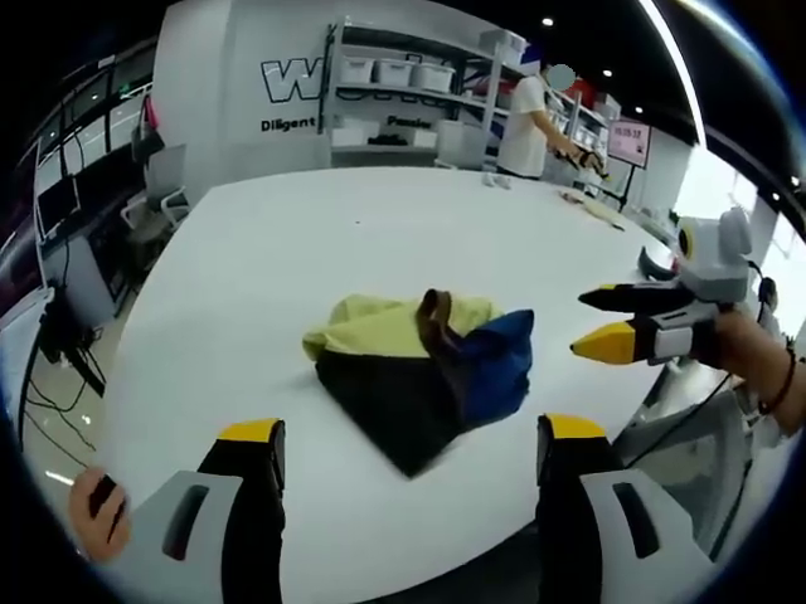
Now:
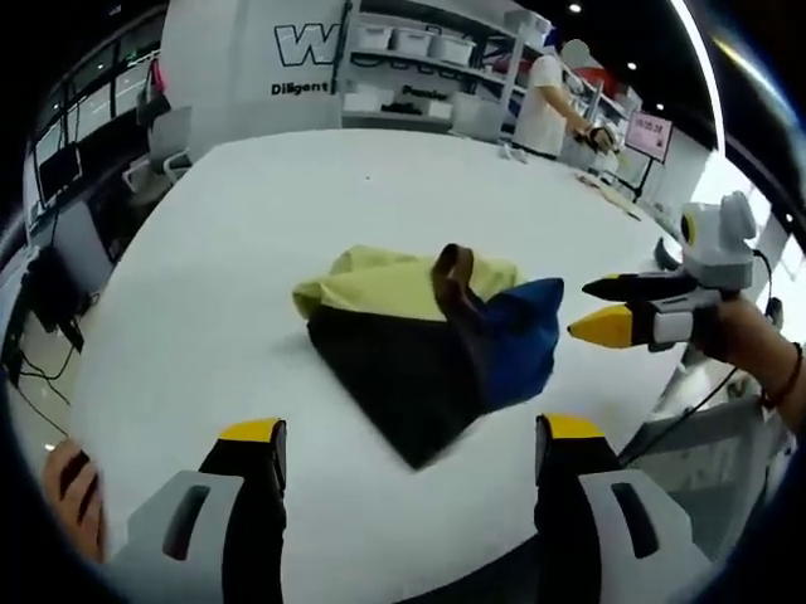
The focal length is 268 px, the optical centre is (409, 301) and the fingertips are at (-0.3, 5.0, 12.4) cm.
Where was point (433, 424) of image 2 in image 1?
[420, 442]
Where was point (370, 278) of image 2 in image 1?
[365, 325]
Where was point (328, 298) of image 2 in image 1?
[330, 345]
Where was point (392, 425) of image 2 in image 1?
[388, 444]
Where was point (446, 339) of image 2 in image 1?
[429, 372]
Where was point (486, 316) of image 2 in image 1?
[463, 350]
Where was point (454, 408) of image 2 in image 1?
[436, 429]
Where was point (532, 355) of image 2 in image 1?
[506, 379]
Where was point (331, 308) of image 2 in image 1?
[334, 353]
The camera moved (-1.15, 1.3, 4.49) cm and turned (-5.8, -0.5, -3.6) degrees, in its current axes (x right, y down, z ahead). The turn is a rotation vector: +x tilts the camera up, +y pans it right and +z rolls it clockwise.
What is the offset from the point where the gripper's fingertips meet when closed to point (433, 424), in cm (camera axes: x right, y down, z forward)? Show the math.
Same point in image 1: (420, 442)
Lens distortion: too large to triangulate
Estimated depth ≈ 17.5 cm
Right of the camera ≈ 1.7 cm
Down from the camera ≈ 8.7 cm
Offset = (right, down, depth) - fingertips = (1.7, 8.7, 17.5) - (-0.3, 5.0, 12.4) = (2.0, 3.7, 5.1) cm
Would closing now pinch that exact spot? no
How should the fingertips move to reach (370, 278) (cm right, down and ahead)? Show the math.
Same point in image 1: (365, 325)
Lens distortion: small
Without the rotation = (365, 325) rotated by (5.8, 0.5, 3.6) degrees = (367, 295)
Disparity in y = 295 - 278 = 17 px
Pixels from centre = 295 - 301 = -6 px
Depth = (focal length × move down - pixels from centre × move ahead) / disparity = (268 × 1.3 - (-6) × 4.49) / 17 = (348.4 - (-26.94)) / 17 = 375.34 / 17 = 22.1 cm
Right of the camera = (x - centre x) × depth / focal length = (370 - 409) × 22.1 / 268 = -3.2 cm
Down from the camera = (y - centre y) × depth / focal length = (278 - 301) × 22.1 / 268 = -1.9 cm
Offset = (right, down, depth) - fingertips = (-3.2, -1.9, 22.1) - (-0.3, 5.0, 12.4) = (-2.9, -6.9, 9.7) cm
Would closing now pinch that exact spot? no
